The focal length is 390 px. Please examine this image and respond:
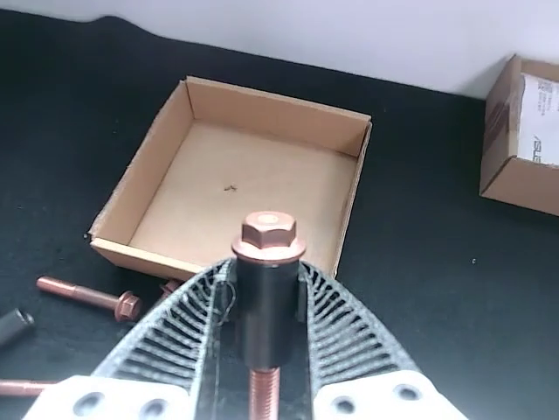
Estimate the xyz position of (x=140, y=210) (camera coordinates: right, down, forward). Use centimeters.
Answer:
(-11.3, 0.0, 29.8)

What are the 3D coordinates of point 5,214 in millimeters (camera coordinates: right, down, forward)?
(-224, 3, 310)

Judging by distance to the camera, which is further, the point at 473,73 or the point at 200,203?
the point at 473,73

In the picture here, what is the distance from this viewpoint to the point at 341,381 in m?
0.08

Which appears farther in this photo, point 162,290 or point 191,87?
point 191,87

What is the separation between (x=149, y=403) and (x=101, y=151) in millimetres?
317

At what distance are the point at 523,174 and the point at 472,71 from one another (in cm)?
12.5

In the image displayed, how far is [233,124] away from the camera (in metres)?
0.36

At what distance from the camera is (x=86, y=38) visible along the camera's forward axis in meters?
0.43

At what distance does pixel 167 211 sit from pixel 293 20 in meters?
0.21

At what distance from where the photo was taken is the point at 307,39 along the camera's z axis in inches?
15.25

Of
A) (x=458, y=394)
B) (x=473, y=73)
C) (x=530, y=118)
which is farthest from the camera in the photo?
(x=473, y=73)

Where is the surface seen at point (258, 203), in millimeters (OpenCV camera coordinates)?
(-25, -6, 319)

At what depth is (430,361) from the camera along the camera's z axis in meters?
0.26

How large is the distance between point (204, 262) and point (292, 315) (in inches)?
7.08

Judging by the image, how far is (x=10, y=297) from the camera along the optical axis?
0.28m

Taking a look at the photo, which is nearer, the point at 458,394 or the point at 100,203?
the point at 458,394

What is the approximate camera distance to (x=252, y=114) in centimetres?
34.2

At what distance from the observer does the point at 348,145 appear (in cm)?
33.7

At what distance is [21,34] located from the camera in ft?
1.41

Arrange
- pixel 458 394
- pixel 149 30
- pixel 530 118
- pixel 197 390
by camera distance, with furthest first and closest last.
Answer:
1. pixel 149 30
2. pixel 530 118
3. pixel 458 394
4. pixel 197 390

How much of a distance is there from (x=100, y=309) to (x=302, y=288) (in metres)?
0.21

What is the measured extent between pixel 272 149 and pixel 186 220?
99 millimetres
